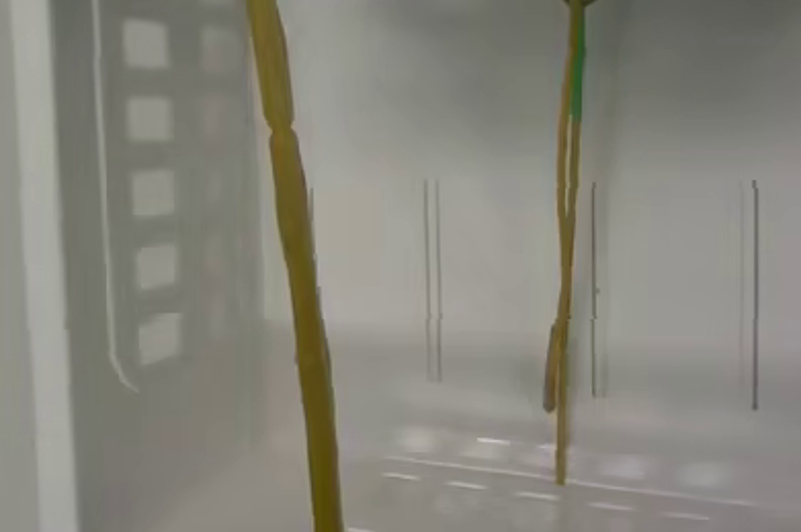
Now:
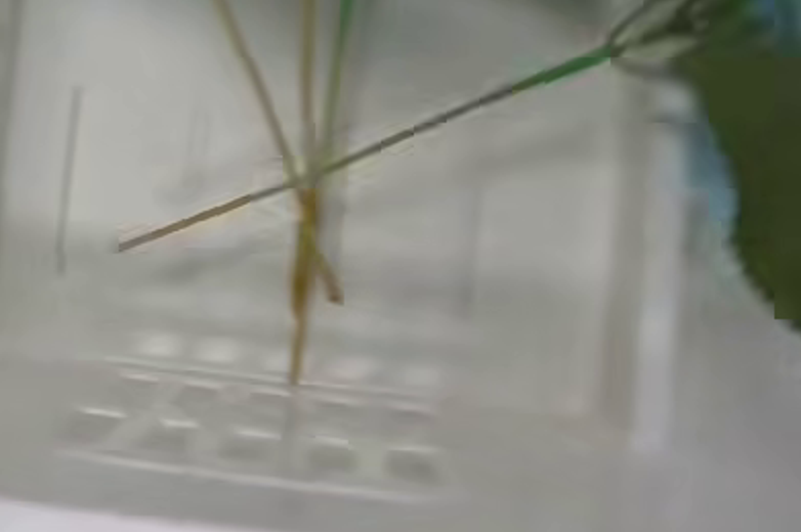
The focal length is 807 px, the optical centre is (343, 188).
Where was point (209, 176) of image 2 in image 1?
[450, 268]
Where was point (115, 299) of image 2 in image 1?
[372, 394]
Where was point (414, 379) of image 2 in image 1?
[699, 480]
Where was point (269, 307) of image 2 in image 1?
[526, 401]
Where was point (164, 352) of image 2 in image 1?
[425, 447]
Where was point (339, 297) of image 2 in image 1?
[598, 390]
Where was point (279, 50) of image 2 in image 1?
[507, 128]
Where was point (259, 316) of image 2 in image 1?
[517, 410]
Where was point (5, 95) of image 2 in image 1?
[247, 204]
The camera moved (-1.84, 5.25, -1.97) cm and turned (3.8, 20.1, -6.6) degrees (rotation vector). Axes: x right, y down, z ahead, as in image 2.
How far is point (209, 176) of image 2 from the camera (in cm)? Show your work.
In image 1: (450, 268)
Lens distortion: small
With the camera's turn undone = (450, 268) rotated by (-3.8, -20.1, 6.6) degrees = (150, 320)
Disparity in y = 320 - 176 = 144 px
Pixels from centre = 320 - 188 = 132 px
Depth = (focal length * move down - pixels from centre * move ahead) / disparity = (807 * 5.25 - 132 * (-1.97)) / 144 = (4236.75 - (-260.04)) / 144 = 4496.79 / 144 = 31.2 cm
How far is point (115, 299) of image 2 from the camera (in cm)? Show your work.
In image 1: (372, 394)
Lens distortion: small
With the camera's turn undone = (372, 394) rotated by (-3.8, -20.1, 6.6) degrees = (48, 451)
Disparity in y = 451 - 299 = 152 px
Pixels from centre = 451 - 188 = 263 px
Depth = (focal length * move down - pixels from centre * move ahead) / disparity = (807 * 5.25 - 263 * (-1.97)) / 152 = (4236.75 - (-518.11)) / 152 = 4754.86 / 152 = 31.3 cm
